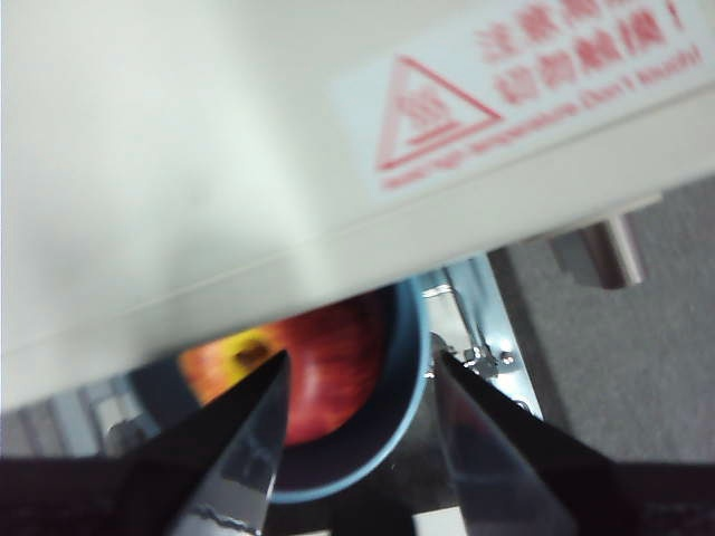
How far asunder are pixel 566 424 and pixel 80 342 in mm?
250

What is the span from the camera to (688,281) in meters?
0.259

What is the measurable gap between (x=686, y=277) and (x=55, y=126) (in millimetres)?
278

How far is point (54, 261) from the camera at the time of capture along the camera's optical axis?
11.4 cm

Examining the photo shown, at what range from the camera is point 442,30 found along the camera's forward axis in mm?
86

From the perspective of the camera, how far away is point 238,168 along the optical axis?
0.099 metres

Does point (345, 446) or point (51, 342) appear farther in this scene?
point (345, 446)

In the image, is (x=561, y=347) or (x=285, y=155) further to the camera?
(x=561, y=347)

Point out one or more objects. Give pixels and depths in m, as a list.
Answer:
- apple [324,369]: 0.163 m

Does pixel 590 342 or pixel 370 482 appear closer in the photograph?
pixel 590 342

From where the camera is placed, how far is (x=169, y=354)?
0.108m

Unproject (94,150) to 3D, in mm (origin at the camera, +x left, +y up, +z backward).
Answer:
(58, 25, -108)

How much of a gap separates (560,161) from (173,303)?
0.080 meters

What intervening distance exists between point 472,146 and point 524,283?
8.26 inches

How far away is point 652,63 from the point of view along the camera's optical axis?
0.256ft

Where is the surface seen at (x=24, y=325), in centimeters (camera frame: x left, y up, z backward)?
(8.0, -1.4, -11.8)

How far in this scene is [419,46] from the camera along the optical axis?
8.7 cm

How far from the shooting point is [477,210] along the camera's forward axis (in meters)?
0.087
